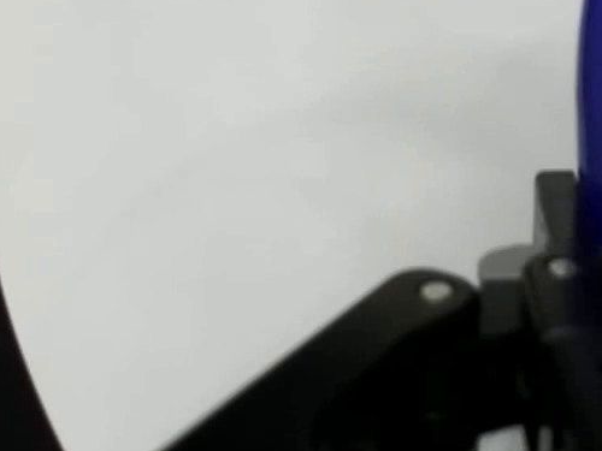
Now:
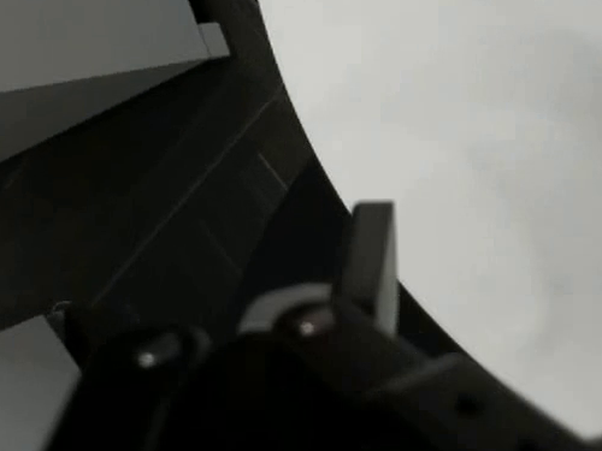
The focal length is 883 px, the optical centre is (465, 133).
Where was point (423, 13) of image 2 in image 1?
[139, 1]
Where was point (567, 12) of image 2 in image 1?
[268, 46]
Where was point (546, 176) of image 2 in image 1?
[186, 207]
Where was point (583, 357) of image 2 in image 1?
[146, 419]
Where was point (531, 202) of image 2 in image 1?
[163, 231]
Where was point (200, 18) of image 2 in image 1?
hidden
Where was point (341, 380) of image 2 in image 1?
on the gripper
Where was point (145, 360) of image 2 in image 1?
on the gripper
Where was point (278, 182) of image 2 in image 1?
hidden
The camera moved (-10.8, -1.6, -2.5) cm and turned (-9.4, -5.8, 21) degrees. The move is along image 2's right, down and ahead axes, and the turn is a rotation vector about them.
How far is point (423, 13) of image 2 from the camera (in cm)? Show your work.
Match in image 1: (139, 1)
Lens distortion: small
With the camera's turn undone = (139, 1) rotated by (9.4, 5.8, -21) degrees = (177, -31)
Disparity in x = 177 - 423 = -246 px
Pixels from centre = 177 - 465 = -288 px
Depth = (focal length × move right - pixels from centre × move ahead) / disparity = (883 × (-10.8) - (-288) × (-2.5)) / (-246) = (-9536.4 - 720) / (-246) = -10256.4 / (-246) = 41.7 cm
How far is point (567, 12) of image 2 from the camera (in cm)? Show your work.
Match in image 1: (268, 46)
Lens distortion: small
With the camera's turn undone = (268, 46) rotated by (9.4, 5.8, -21) degrees = (310, -36)
Disparity in x = 310 - 567 = -257 px
Pixels from centre = 310 - 465 = -155 px
Depth = (focal length × move right - pixels from centre × move ahead) / disparity = (883 × (-10.8) - (-155) × (-2.5)) / (-257) = (-9536.4 - 387.5) / (-257) = -9923.9 / (-257) = 38.6 cm
